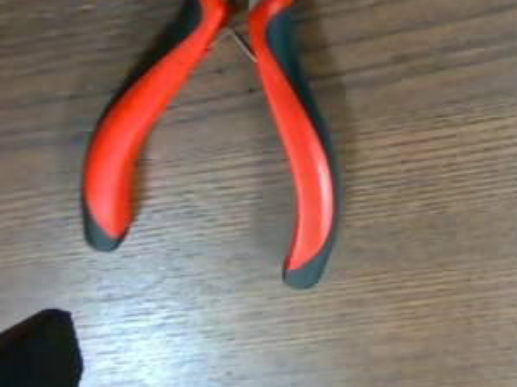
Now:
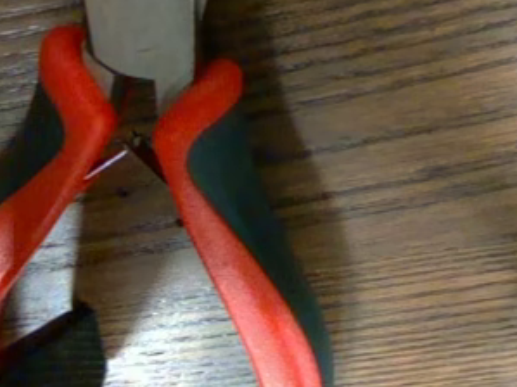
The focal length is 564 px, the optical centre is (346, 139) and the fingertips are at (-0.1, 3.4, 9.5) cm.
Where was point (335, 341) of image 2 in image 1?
[342, 178]
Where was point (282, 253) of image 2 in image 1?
[311, 102]
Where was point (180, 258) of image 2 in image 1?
[248, 117]
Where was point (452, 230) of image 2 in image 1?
[412, 98]
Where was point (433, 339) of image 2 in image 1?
[404, 179]
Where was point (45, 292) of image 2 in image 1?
[164, 140]
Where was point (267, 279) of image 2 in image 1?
[303, 110]
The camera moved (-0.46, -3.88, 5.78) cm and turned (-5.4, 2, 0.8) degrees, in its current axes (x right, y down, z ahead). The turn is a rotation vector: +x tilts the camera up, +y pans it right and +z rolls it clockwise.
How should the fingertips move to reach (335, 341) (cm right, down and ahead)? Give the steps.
Same point in image 1: (342, 178)
Lens distortion: small
Corrected for the turn = (342, 178) rotated by (5.4, -2, -0.8) degrees = (322, 125)
Disparity in y = 125 − 341 = -216 px
Pixels from centre = 125 − 139 = -14 px
Depth = (focal length × move down − pixels from centre × move ahead) ÷ disparity = (564 × (-3.88) − (-14) × 5.78) ÷ (-216) = (-2188.32 − (-80.92)) ÷ (-216) = -2107.4 ÷ (-216) = 9.8 cm
Right of the camera = (x − centre x) × depth ÷ focal length = (335 − 346) × 9.8 ÷ 564 = -0.2 cm
Down from the camera = (y − centre y) × depth ÷ focal length = (341 − 139) × 9.8 ÷ 564 = 3.5 cm
From the fingertips = (right, down, depth) − fingertips = (-0.2, 3.5, 9.8) − (-0.1, 3.4, 9.5) = (-0.1, 0.1, 0.3) cm
Is that point where the fingertips would close? yes
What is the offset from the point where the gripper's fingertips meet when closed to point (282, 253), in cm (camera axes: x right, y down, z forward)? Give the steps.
Same point in image 1: (311, 102)
Lens distortion: small
Corrected for the turn = (311, 102) rotated by (5.4, -2, -0.8) degrees = (290, 49)
Disparity in y = 49 − 253 = -204 px
Pixels from centre = 49 − 139 = -90 px
Depth = (focal length × move down − pixels from centre × move ahead) ÷ disparity = (564 × (-3.88) − (-90) × 5.78) ÷ (-204) = (-2188.32 − (-520.2)) ÷ (-204) = -1668.12 ÷ (-204) = 8.2 cm
Right of the camera = (x − centre x) × depth ÷ focal length = (282 − 346) × 8.2 ÷ 564 = -0.9 cm
Down from the camera = (y − centre y) × depth ÷ focal length = (253 − 139) × 8.2 ÷ 564 = 1.7 cm
From the fingertips = (right, down, depth) − fingertips = (-0.9, 1.7, 8.2) − (-0.1, 3.4, 9.5) = (-0.8, -1.7, -1.3) cm
Is that point where the fingertips would close? no
